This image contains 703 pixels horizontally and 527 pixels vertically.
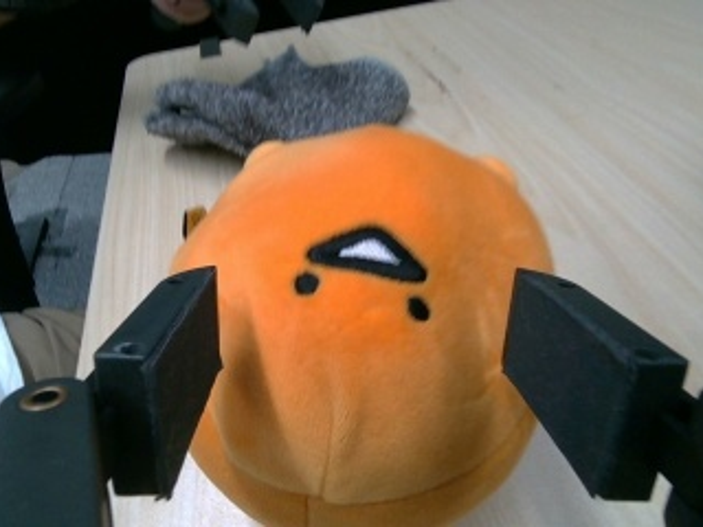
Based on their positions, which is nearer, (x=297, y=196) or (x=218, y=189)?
(x=297, y=196)

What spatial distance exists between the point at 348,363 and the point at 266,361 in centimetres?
1.8

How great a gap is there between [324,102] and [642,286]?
223 mm

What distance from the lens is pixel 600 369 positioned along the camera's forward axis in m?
0.071

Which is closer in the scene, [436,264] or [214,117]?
[436,264]

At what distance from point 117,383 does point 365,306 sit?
2.26 inches

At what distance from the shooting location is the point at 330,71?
362 millimetres

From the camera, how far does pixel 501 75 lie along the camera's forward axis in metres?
0.397

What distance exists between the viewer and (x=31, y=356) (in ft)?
1.019

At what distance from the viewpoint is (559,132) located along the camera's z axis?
33.3 centimetres

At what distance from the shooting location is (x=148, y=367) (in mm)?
62

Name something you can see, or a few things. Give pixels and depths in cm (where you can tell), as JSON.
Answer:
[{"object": "toy", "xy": [367, 330], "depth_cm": 10.5}, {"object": "cloth", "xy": [284, 99]}]

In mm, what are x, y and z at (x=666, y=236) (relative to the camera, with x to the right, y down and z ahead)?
(162, -14, 258)

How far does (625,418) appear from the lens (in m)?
0.068

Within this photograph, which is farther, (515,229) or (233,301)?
(515,229)

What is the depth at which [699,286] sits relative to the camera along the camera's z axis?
0.765 feet

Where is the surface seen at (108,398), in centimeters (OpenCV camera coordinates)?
(-3.3, 1.8, 6.2)

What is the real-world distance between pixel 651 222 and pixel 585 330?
230 mm
